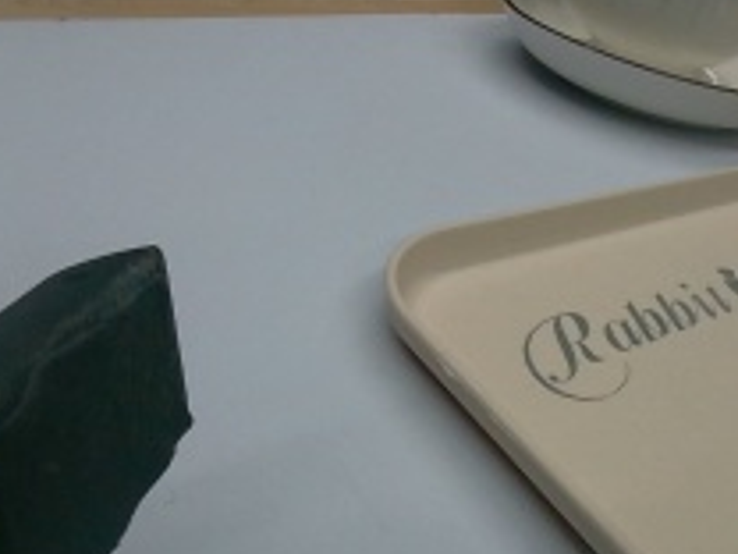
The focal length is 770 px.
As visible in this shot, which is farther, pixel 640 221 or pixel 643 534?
pixel 640 221

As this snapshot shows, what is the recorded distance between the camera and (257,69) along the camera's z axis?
347 millimetres

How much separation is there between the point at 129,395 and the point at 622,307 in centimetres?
17.4

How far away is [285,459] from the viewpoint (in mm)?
163

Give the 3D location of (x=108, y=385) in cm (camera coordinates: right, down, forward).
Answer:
(-2.5, 1.1, 7.8)

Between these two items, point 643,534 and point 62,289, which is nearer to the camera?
point 62,289

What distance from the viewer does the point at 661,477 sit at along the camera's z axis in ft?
0.547

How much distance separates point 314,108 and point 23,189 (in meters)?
0.121

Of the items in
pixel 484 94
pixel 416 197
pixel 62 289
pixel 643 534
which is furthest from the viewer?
pixel 484 94

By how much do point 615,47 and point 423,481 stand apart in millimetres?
287

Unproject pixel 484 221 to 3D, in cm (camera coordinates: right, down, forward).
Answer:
(3.5, -1.7, 23.3)

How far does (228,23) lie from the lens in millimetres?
393

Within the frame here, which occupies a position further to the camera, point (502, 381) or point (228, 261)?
point (228, 261)

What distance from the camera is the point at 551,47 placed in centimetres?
35.8

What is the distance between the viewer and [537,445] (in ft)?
0.517

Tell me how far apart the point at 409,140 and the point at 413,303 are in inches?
4.42

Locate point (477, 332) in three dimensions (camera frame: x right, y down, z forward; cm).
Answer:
(2.9, 1.5, 20.5)

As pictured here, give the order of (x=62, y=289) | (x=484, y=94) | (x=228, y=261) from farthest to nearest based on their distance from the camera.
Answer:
(x=484, y=94) → (x=228, y=261) → (x=62, y=289)

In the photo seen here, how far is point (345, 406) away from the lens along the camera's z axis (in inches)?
7.03

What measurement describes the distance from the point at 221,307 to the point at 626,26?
0.255m

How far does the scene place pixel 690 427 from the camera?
183 mm

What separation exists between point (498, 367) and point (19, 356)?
141mm

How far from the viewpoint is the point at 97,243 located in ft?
0.713
